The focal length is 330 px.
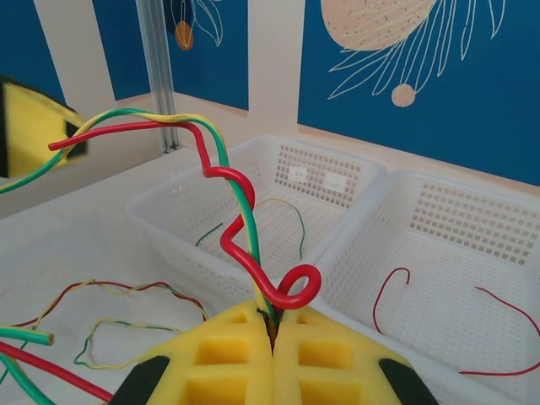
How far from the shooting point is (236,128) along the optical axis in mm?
758

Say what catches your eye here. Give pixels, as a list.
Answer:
- yellow-green cable (237, 191)
- yellow-green wire (301, 223)

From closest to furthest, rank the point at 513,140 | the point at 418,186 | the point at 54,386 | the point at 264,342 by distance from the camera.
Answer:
the point at 264,342 → the point at 54,386 → the point at 513,140 → the point at 418,186

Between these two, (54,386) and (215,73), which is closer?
(54,386)

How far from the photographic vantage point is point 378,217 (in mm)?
470

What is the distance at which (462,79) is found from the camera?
456 mm

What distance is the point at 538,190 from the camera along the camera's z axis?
457mm

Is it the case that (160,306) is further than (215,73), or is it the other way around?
(215,73)

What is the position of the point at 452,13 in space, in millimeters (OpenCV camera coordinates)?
(243, -248, 432)

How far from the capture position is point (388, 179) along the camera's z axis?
51.4cm

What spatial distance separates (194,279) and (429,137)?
0.415 m

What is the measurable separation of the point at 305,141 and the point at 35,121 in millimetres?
513

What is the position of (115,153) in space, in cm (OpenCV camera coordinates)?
(-37.2, -12.0, 80.2)

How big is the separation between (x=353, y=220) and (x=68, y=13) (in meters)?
0.657

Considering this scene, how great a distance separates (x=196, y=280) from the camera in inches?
18.27

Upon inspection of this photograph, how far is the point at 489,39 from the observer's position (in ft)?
1.379

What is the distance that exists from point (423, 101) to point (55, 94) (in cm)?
68.2

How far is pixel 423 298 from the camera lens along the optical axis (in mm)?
435
